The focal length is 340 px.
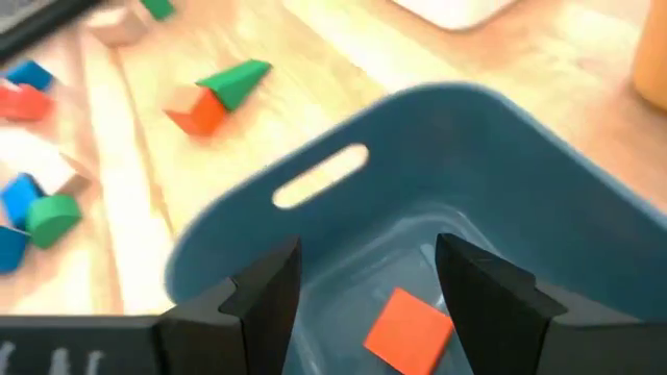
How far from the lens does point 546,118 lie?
199mm

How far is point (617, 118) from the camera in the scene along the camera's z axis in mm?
186

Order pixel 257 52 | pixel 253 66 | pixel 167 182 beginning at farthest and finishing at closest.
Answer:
pixel 257 52, pixel 253 66, pixel 167 182

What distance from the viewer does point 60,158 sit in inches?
12.09

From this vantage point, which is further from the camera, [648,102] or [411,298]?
[648,102]

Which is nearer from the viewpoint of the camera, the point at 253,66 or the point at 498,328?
the point at 498,328

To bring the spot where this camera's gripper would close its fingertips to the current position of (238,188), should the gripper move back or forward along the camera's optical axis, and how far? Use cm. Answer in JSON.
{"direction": "forward", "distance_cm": 2.8}

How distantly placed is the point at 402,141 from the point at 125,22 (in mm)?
408

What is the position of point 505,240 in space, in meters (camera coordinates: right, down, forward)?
(0.084, 0.025, 0.164)

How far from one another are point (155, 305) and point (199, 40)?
0.930 ft

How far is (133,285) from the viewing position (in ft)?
0.752

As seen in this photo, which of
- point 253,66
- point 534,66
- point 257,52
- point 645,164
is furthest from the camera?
point 257,52

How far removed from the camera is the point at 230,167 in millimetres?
257

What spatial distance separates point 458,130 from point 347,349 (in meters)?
0.117

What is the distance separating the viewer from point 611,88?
0.196 metres

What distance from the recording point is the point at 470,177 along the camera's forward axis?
15.9cm

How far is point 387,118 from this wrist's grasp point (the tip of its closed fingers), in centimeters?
6.1

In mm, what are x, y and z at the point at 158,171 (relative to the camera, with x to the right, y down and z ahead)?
(-147, -15, 279)

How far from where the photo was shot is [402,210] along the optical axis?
0.621 feet

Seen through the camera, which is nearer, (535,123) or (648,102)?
(535,123)

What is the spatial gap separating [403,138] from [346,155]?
80 mm

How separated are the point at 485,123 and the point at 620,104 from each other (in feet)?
0.398

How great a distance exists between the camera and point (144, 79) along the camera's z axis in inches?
14.17

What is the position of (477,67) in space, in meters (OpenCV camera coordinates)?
(0.100, -0.085, 0.233)

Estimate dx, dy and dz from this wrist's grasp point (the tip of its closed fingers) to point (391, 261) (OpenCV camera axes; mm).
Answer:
(20, 21, 72)

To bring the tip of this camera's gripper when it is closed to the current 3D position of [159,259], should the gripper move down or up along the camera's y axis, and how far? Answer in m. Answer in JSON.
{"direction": "down", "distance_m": 0.031}

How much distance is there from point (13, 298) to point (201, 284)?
230mm
